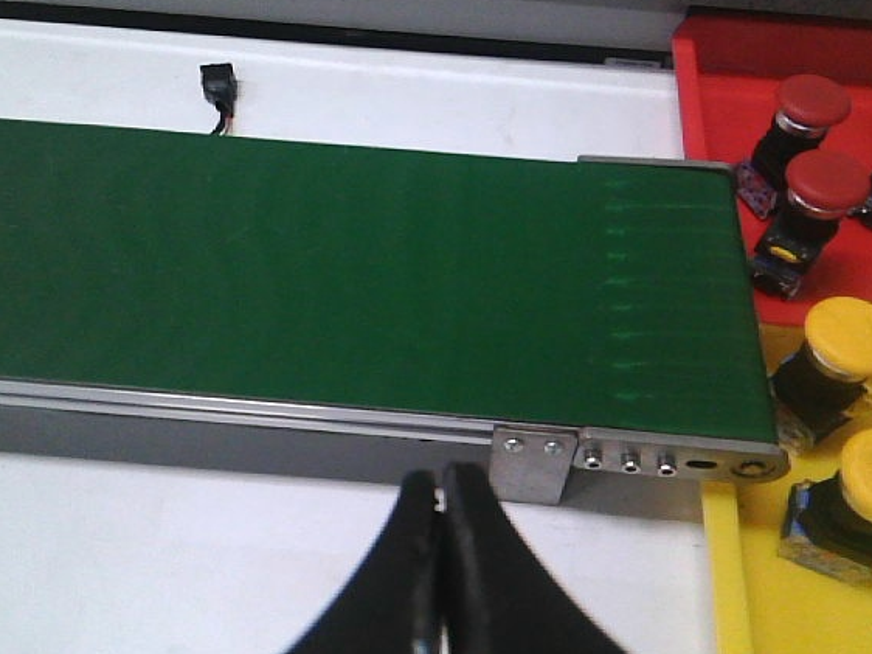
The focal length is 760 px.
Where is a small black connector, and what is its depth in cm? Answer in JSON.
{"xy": [218, 76], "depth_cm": 50.4}
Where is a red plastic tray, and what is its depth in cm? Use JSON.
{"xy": [731, 56], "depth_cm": 51.6}
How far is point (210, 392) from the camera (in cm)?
30.5
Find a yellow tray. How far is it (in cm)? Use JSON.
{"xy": [813, 640], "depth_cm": 31.5}
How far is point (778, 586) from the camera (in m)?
0.328
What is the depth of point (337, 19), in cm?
54.6
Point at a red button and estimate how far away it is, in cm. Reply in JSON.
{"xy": [813, 100], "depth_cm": 39.9}
